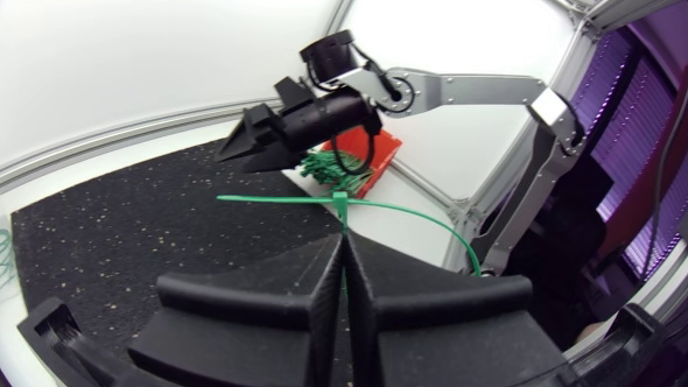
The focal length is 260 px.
the surface at <469, 21> distance to camera (cm):
58.1
measured depth of the surface at <391, 132> (cm):
84.3
the surface at <350, 11> distance to camera (cm):
73.9
additional distance the surface at <262, 174> beyond the surface at <185, 253> (cm):
21.5
camera-to-surface at <504, 12> distance (cm):
51.5
distance camera to the surface at <240, 91> (cm):
69.8
range the surface at <240, 91> to the surface at <504, 12> (cm):
81.8
